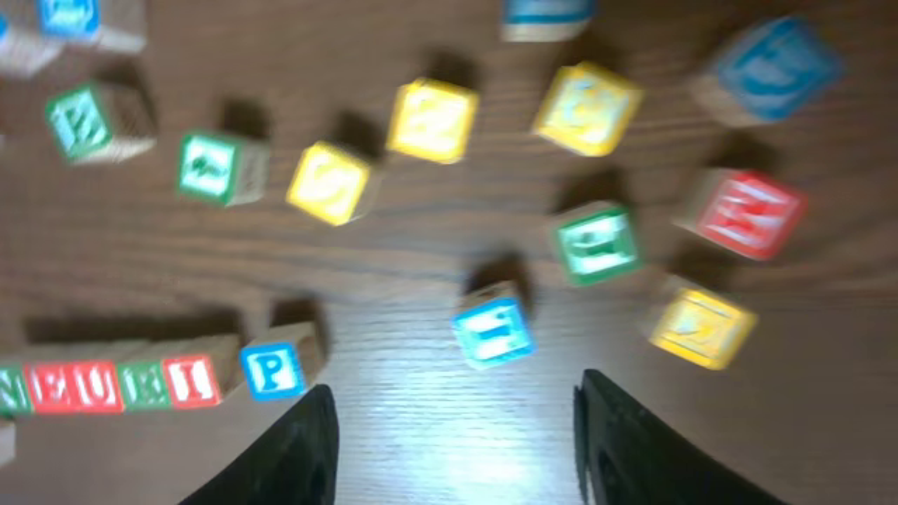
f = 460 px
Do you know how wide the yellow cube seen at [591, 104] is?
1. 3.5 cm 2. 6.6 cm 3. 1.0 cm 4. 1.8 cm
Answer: 1
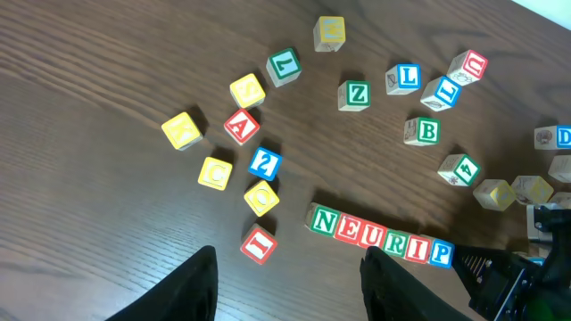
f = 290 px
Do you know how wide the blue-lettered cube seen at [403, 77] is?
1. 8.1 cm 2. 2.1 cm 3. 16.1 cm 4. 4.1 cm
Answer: 4
